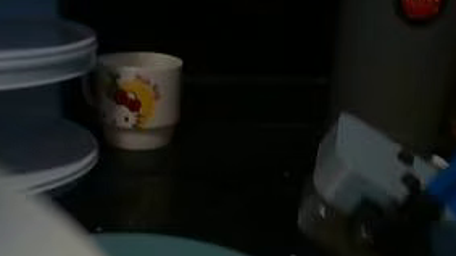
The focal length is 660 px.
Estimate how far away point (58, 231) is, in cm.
27.1
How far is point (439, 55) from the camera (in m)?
0.61
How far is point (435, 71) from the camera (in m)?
0.62
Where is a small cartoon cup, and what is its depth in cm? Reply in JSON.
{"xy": [136, 82], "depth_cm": 60.9}
